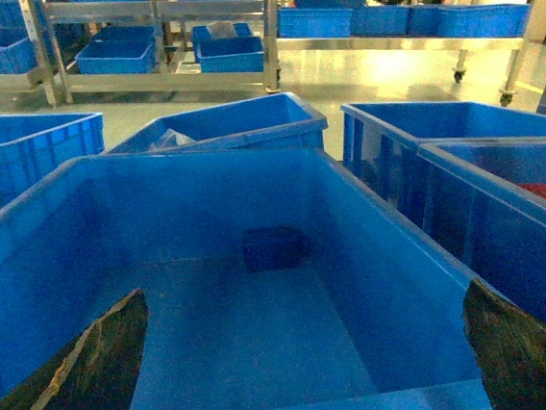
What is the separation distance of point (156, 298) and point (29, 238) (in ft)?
0.567

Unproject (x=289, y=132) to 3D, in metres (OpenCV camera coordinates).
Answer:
(0.023, -0.101, 0.546)

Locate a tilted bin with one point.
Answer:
(234, 124)

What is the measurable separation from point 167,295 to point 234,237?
12.4 centimetres

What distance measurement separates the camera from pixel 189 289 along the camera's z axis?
19.09 inches

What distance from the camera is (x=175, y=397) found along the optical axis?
0.342 meters

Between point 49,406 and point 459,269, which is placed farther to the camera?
point 459,269

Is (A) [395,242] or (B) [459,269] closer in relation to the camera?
(B) [459,269]

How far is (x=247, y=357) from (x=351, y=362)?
0.334 feet

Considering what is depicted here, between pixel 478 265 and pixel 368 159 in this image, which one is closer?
pixel 478 265

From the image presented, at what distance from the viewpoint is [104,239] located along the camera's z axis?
519mm

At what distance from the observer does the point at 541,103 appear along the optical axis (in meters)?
0.851

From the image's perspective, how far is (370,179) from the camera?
790 mm

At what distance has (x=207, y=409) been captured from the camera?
332mm

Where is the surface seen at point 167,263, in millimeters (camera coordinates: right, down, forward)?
(-147, 82, 539)

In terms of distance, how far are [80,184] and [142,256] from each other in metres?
0.131

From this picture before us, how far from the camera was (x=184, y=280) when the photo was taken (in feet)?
1.648

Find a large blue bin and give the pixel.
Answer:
(41, 269)

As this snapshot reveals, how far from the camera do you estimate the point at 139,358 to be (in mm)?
96
